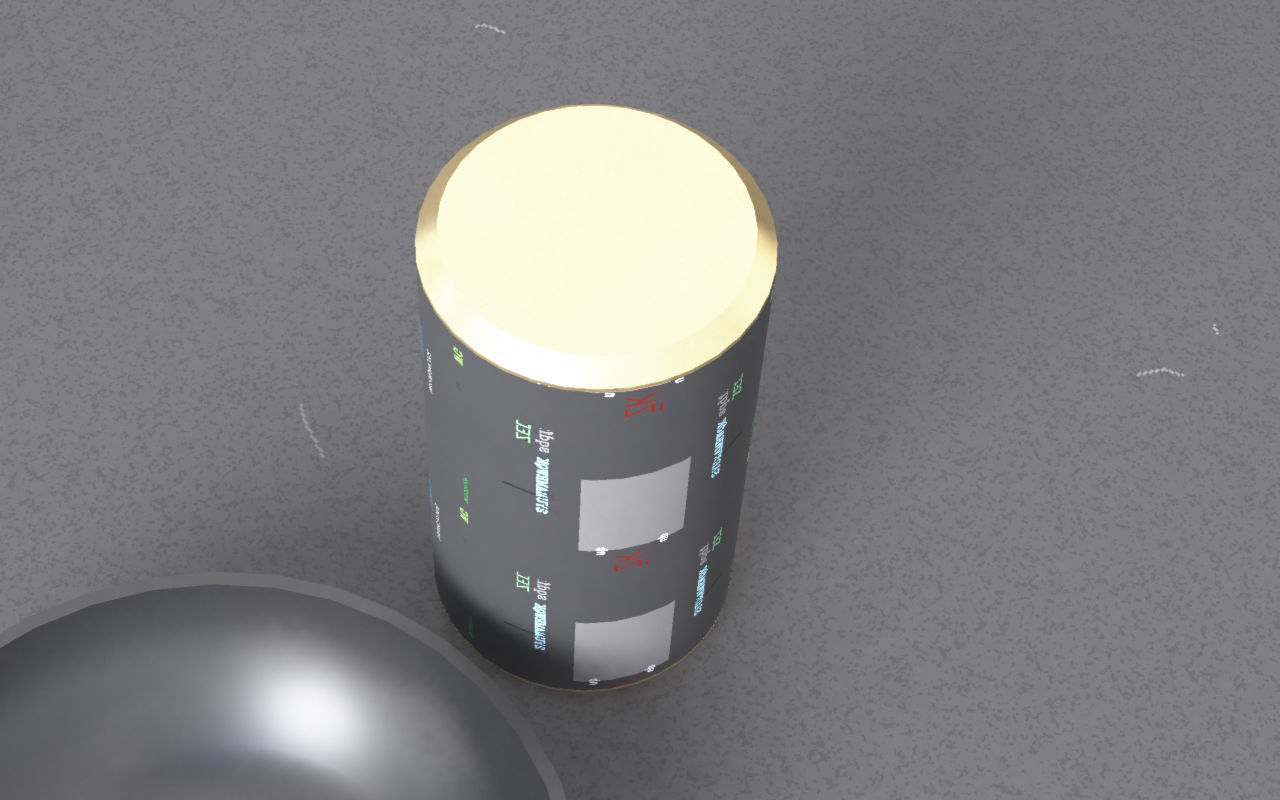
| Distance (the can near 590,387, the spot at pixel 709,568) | 86 mm |
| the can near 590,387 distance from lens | 407 mm |
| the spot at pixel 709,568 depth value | 482 mm |
